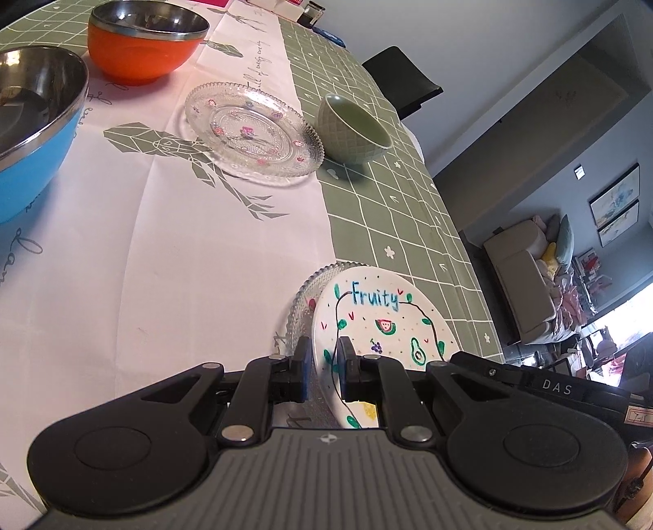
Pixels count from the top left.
<question>Let me know the depth of the surface at column 554, row 223. (Unit: cm) No need to be exact.</question>
<answer>~226cm</answer>
<question>Does the surface at column 261, row 417 lie farther from the camera than the surface at column 154, row 195?</question>
<answer>no</answer>
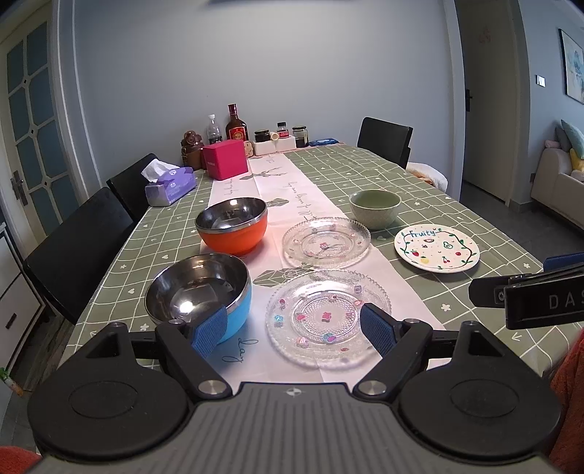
<question>Let me know the depth of the surface at column 370, row 183. (Unit: cm) No need to be exact.</question>
<answer>~70cm</answer>
<question>Does the surface at column 464, row 201 lie farther from the camera than the surface at column 474, row 309?</question>
<answer>yes</answer>
